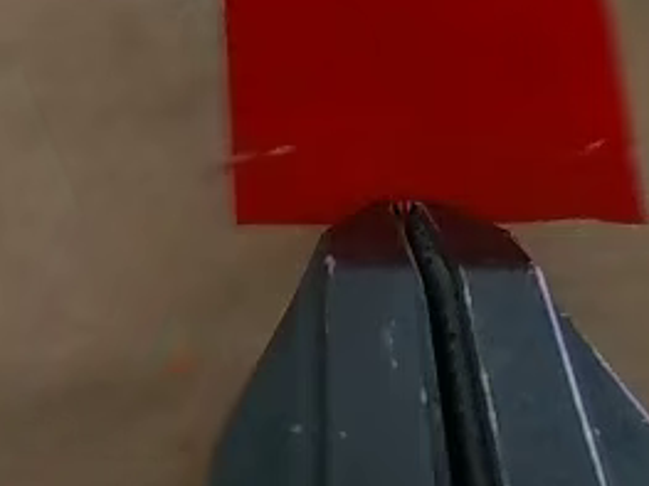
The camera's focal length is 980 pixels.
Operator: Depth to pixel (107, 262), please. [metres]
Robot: 0.101 metres
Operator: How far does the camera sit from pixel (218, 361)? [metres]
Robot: 0.093 metres
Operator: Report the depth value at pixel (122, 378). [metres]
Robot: 0.095 metres
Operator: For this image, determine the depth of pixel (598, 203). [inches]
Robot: 4.1 inches
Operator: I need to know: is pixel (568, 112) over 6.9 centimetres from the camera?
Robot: yep
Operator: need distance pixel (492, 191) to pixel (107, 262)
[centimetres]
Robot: 4.1 centimetres
